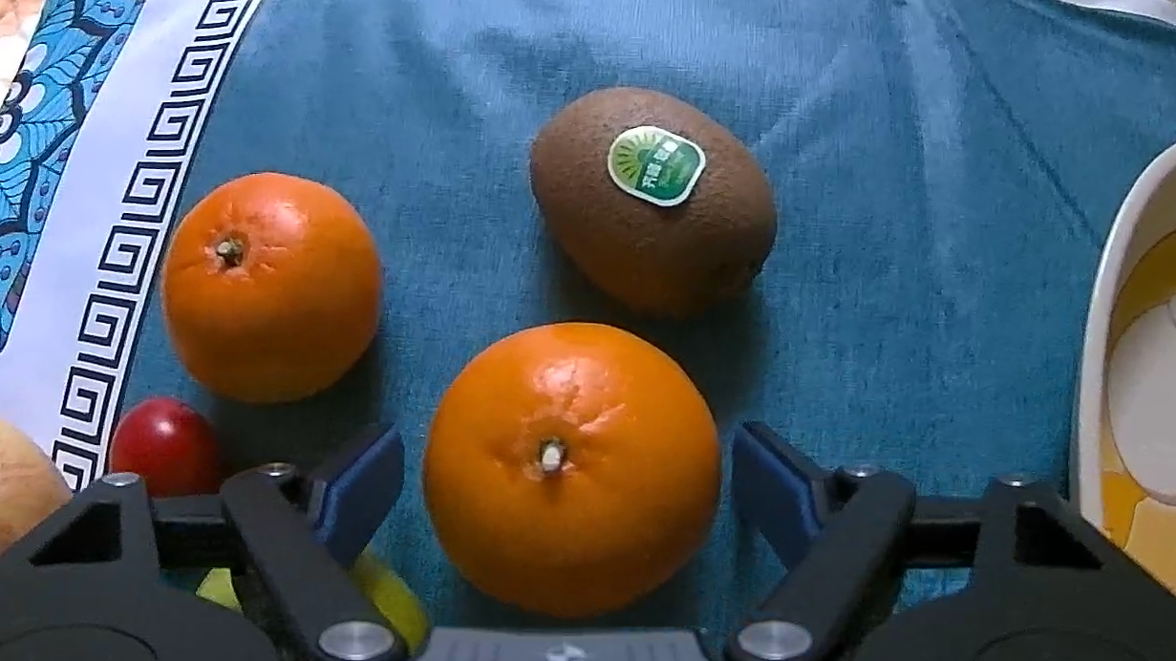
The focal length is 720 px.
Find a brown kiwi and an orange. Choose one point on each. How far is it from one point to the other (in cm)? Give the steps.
Brown kiwi: at (654, 202), depth ≈ 15.5 cm
Orange: at (570, 467), depth ≈ 11.4 cm
Offset across the image ≈ 5.1 cm
Depth offset = 15.5 − 11.4 = 4.1 cm
Straight-line distance = √(offset across the image² + depth offset²) = √(5.1² + 4.1²) = 6.5 cm
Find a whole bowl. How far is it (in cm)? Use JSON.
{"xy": [1127, 252], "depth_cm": 14.1}
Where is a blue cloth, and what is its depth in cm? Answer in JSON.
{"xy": [888, 80], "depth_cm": 20.2}
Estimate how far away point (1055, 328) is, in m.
0.166
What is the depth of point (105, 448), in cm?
18.0
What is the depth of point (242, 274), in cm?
15.0
